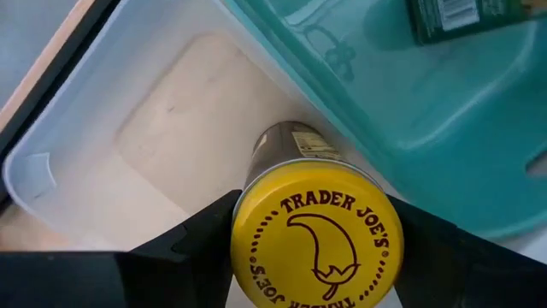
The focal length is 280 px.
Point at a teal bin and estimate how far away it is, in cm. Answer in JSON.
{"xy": [438, 106], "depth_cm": 17.8}
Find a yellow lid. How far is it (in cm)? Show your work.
Pixel: (318, 233)
Endpoints: (232, 235), (401, 233)
Size in the image = sqrt((401 - 232)^2 + (235 - 233)^2) = 169 px
Physical size: about 4.5 cm
Depth = focal length * physical size / size in the image = 280 * 4.5 / 169 = 7.5 cm
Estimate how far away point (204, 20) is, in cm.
16.3
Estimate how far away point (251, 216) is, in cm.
7.3
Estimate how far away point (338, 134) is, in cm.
18.2
